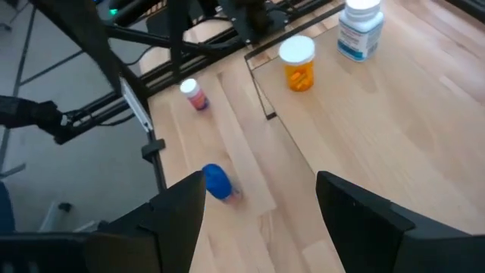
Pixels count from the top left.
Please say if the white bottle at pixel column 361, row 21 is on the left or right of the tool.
right

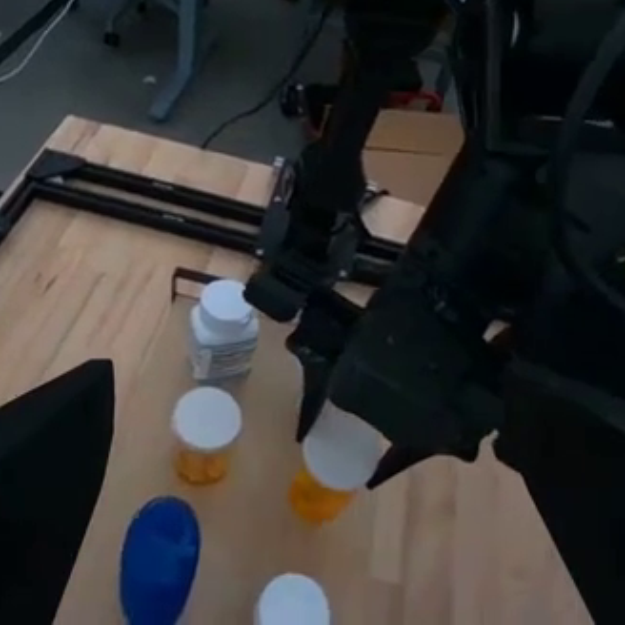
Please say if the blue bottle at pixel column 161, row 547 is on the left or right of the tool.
left

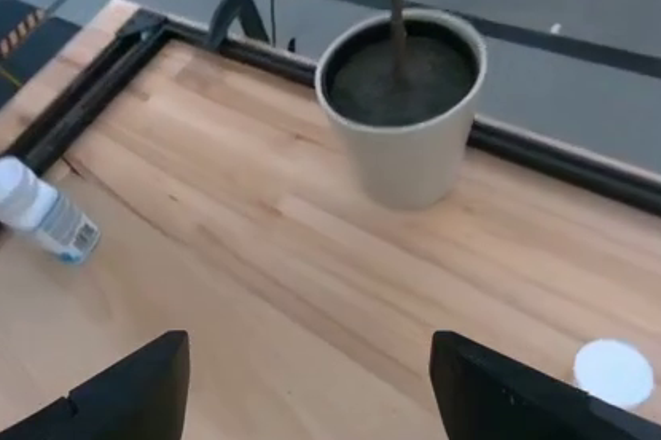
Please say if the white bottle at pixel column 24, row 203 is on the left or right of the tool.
left

